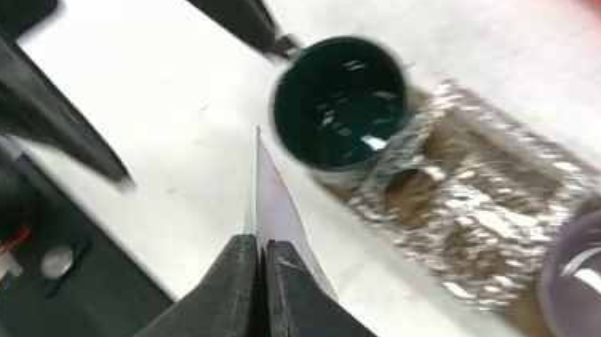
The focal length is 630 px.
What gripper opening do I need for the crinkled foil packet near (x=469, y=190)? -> approx. 0.101 m
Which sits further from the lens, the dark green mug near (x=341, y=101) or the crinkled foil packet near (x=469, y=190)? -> the dark green mug
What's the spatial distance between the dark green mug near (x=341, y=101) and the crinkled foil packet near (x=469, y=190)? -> approx. 0.145 m
